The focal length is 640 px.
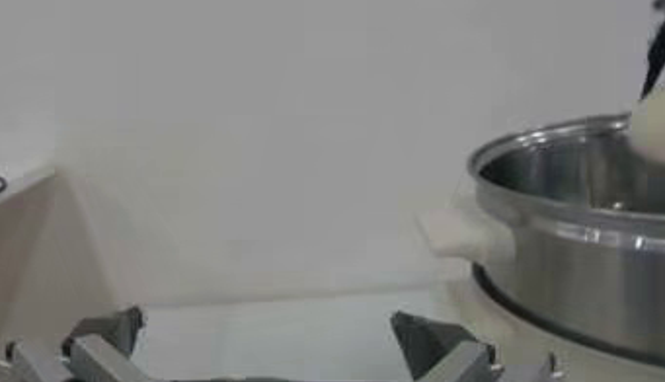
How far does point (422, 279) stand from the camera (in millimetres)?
792

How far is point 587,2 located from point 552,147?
0.281 metres

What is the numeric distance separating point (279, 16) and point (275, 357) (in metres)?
0.380

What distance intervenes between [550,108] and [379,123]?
0.622 ft

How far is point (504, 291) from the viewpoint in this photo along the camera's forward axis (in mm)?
407

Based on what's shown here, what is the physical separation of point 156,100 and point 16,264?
296mm

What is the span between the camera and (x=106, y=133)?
76.8 cm

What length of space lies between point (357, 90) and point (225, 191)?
0.201 meters

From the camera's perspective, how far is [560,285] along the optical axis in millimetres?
357

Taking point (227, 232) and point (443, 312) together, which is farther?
point (227, 232)

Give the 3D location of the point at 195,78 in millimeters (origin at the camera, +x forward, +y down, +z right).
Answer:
(752, -135, -165)

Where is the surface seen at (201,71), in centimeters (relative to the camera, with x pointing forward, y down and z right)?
(75.0, -14.4, -15.7)

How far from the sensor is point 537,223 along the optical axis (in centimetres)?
35.8

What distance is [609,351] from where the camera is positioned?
34.3 centimetres

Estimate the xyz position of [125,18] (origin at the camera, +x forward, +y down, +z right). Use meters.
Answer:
(0.738, -0.207, -0.249)

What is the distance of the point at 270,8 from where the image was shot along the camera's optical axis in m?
0.734

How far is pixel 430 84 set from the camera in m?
0.749

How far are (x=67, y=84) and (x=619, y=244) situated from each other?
65.1cm

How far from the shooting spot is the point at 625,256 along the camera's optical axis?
1.068 feet
